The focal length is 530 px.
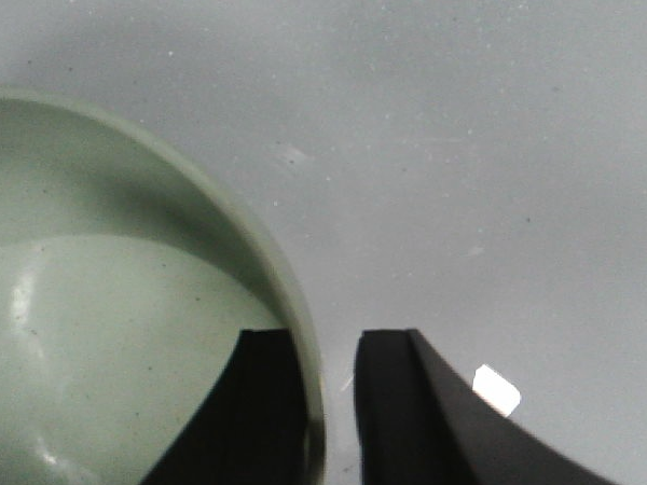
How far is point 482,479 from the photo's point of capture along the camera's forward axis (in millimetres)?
66

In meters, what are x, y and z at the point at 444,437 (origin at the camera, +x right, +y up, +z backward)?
(0.017, -0.028, -0.078)

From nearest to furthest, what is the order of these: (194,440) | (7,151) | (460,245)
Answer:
1. (194,440)
2. (7,151)
3. (460,245)

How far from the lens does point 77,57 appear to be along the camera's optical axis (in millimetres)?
161

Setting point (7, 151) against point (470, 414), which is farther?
point (7, 151)

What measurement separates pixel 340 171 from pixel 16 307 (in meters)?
0.11

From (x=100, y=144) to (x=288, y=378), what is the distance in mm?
81

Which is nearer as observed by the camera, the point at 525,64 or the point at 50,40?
the point at 525,64

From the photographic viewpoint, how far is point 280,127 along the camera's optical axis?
153 mm

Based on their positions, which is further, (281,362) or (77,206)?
(77,206)

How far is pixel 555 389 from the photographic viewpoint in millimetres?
152

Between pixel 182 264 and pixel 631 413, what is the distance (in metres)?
0.13

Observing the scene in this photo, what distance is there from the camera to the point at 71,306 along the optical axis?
16.3cm

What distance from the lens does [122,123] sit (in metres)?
0.16

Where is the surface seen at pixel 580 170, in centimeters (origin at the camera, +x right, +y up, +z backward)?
(6.9, 1.9, -14.3)

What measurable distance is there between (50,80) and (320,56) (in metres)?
0.09

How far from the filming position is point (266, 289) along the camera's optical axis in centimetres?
15.5

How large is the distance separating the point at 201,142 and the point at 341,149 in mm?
42

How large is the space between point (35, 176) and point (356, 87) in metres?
0.09

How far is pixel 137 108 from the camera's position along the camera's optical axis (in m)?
0.16

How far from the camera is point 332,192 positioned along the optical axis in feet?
0.50

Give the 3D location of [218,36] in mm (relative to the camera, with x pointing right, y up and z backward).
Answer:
(-31, 60, -153)

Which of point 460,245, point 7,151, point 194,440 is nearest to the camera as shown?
point 194,440
